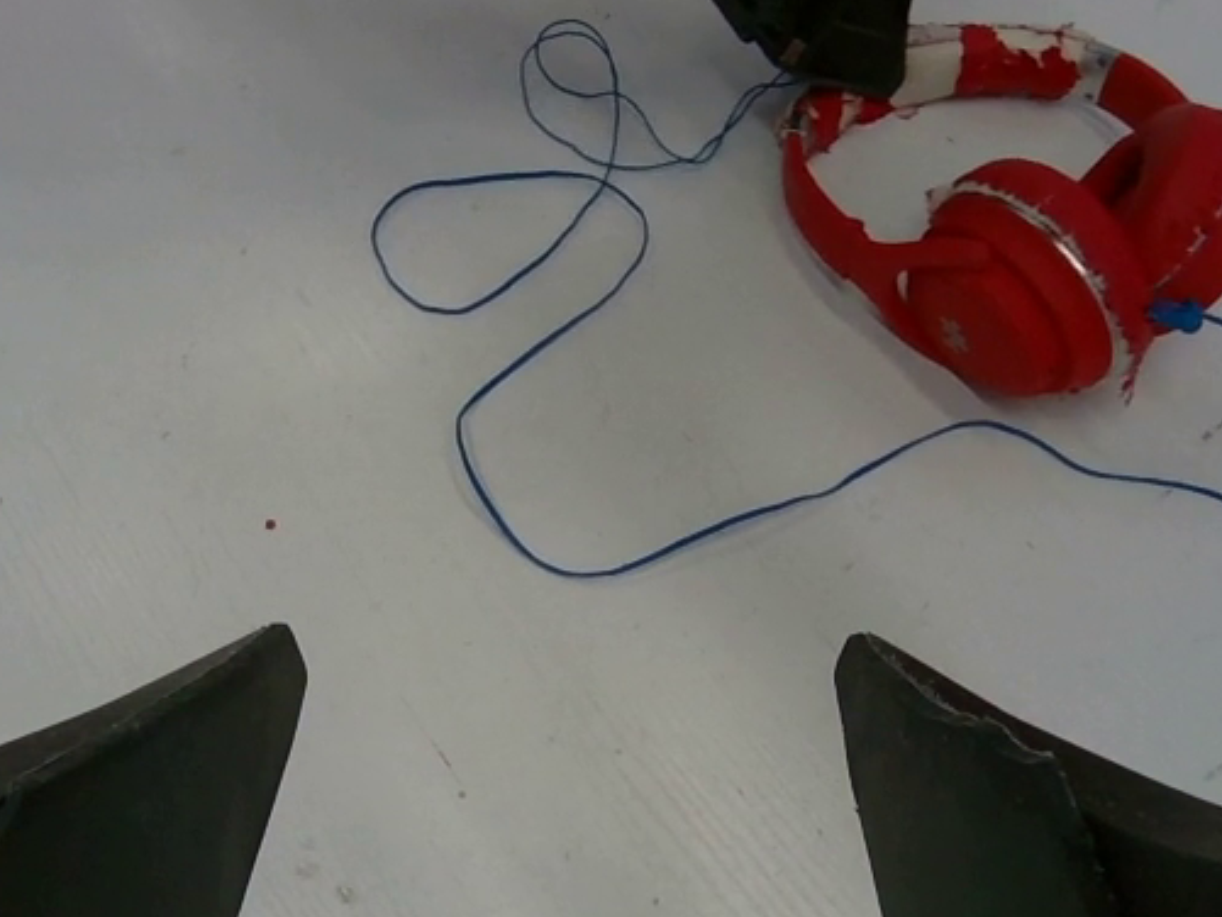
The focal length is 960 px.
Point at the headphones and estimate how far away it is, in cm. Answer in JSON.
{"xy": [1028, 291], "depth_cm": 32.4}
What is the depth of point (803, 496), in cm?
35.9
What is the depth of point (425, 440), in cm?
37.0
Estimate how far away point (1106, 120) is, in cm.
42.5
